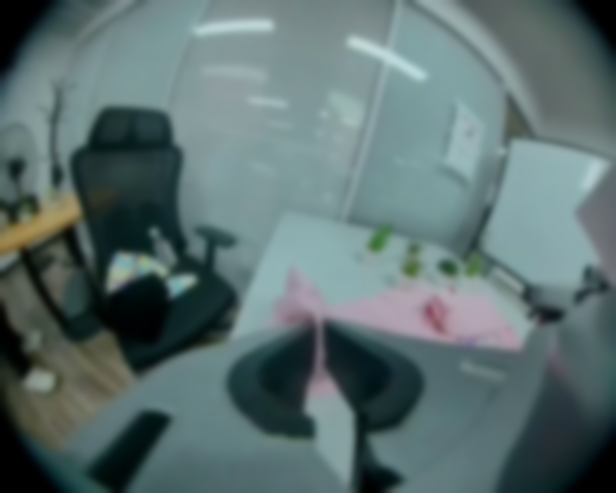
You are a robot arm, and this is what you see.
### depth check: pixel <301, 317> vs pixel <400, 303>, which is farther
pixel <400, 303>

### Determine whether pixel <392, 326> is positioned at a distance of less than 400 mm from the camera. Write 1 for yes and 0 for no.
1

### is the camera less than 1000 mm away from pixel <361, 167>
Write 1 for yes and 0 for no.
1

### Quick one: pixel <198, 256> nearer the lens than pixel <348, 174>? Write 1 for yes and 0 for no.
0

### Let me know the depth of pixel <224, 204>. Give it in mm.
775

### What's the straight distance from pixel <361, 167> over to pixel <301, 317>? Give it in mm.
789

